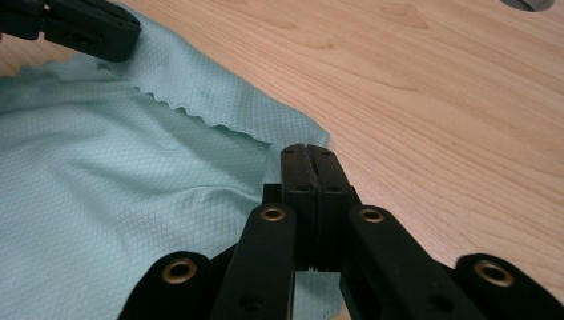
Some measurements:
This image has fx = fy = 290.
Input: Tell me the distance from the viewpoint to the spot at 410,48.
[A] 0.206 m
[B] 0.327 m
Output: [A] 0.206 m
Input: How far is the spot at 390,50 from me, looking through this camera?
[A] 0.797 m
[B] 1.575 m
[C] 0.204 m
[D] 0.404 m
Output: [C] 0.204 m
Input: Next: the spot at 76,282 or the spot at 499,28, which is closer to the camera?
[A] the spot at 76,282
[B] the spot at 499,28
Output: [A] the spot at 76,282
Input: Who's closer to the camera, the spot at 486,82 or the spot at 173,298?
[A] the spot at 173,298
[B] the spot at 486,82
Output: [A] the spot at 173,298
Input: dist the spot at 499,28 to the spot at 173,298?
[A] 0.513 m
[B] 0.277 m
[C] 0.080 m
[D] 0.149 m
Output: [B] 0.277 m
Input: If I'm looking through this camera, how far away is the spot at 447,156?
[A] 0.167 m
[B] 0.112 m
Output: [A] 0.167 m
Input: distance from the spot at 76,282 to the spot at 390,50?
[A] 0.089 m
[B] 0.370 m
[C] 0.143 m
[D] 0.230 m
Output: [D] 0.230 m
